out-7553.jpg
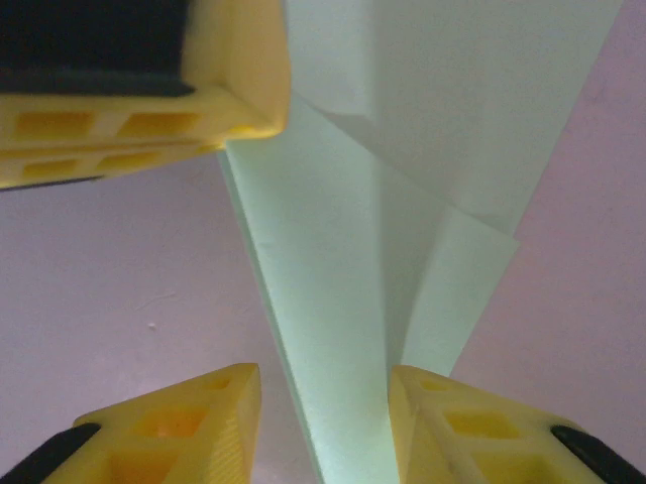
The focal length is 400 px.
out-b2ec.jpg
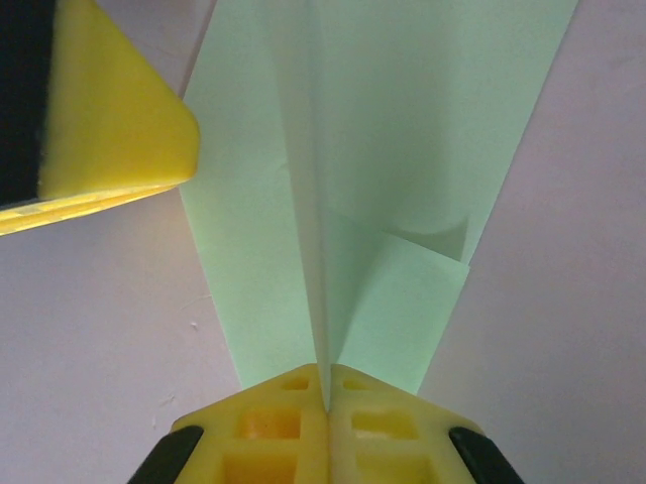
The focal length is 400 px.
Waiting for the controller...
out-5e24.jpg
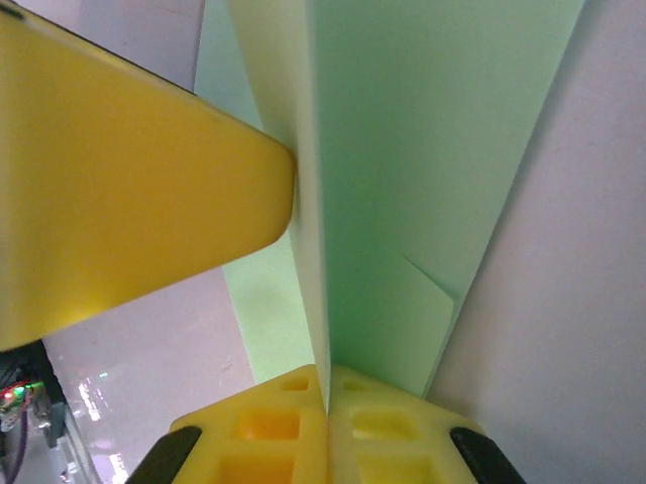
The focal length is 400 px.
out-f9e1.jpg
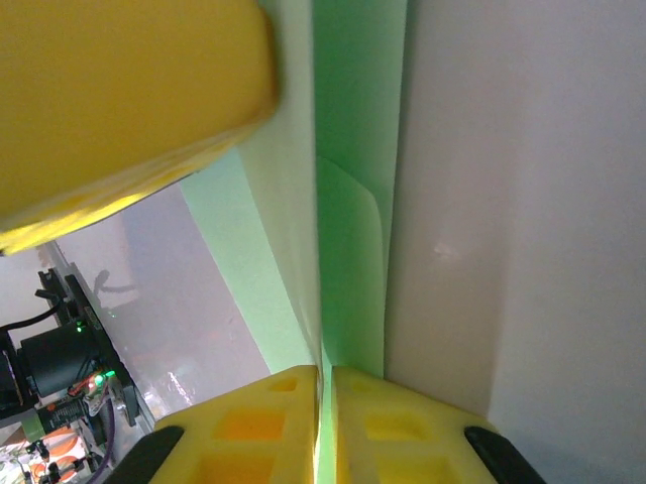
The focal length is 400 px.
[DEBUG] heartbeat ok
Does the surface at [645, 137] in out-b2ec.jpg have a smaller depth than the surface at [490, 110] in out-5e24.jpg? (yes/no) No.
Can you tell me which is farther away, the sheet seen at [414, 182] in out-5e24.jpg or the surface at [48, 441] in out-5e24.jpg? surface at [48, 441] in out-5e24.jpg
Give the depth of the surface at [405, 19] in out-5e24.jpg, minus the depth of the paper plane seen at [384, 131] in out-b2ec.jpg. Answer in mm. -35
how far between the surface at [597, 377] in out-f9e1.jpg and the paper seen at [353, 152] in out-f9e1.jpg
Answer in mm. 48
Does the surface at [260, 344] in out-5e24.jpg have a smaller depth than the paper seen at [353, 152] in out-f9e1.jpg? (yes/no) No.
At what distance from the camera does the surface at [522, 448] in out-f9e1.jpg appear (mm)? 62
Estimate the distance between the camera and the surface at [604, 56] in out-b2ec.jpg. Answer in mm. 87
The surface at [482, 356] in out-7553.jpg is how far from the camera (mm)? 107
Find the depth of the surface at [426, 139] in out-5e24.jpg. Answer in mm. 70
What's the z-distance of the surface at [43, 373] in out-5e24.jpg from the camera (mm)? 339
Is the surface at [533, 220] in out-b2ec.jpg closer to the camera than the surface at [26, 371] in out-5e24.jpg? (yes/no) Yes.
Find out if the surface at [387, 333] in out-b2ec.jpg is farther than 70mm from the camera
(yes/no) Yes.
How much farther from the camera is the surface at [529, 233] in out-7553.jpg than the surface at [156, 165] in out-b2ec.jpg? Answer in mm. 24
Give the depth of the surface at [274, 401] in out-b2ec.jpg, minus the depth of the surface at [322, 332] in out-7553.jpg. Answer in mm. -40
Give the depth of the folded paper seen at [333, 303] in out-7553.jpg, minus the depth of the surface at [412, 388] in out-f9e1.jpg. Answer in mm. 36
